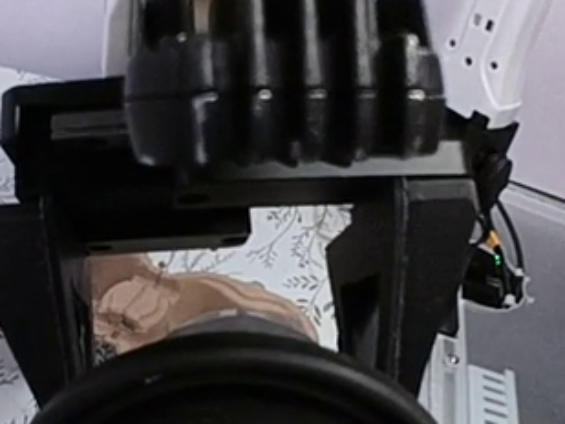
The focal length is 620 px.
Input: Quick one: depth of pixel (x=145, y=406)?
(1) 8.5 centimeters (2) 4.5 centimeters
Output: (1)
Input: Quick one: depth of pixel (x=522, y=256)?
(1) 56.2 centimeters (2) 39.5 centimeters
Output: (1)
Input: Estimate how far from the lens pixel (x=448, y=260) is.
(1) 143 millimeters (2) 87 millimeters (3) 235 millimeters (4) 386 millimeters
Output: (1)
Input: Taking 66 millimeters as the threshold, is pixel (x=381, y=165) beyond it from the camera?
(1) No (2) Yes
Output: (2)
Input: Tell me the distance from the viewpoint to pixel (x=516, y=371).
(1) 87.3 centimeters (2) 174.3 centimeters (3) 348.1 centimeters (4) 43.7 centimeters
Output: (4)
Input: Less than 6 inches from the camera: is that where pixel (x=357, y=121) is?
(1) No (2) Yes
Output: (2)
